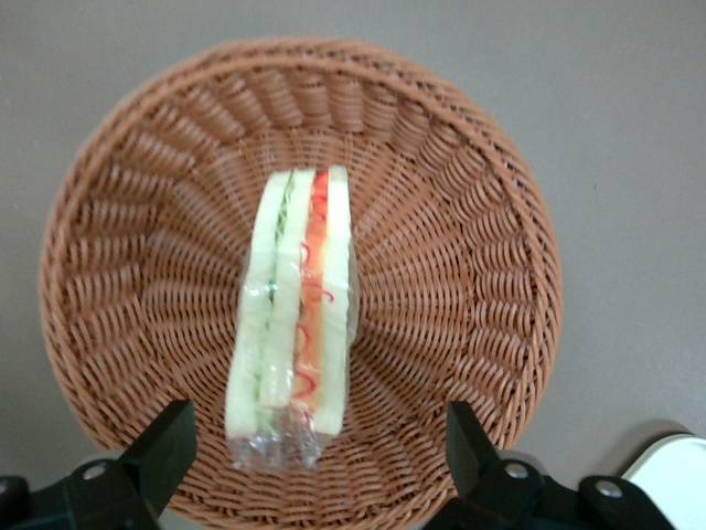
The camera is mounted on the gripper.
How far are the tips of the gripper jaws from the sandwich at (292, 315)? roughly 4.6 centimeters
